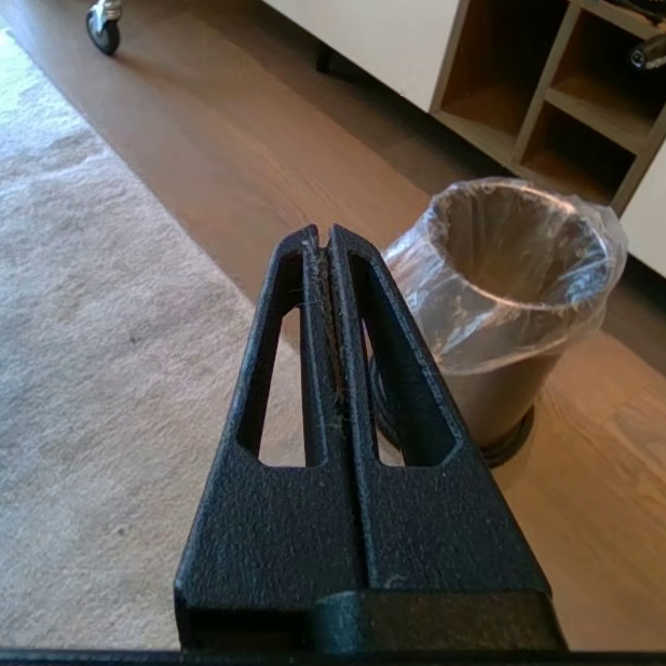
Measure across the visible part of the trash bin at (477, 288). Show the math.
True size: about 19.8 cm
Edges: (400, 237), (567, 347)
Size in the image = sqrt((567 - 400)^2 + (347 - 237)^2) = 200 px
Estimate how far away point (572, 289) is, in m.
0.745
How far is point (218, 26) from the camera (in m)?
1.683
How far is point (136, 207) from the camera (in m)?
1.212
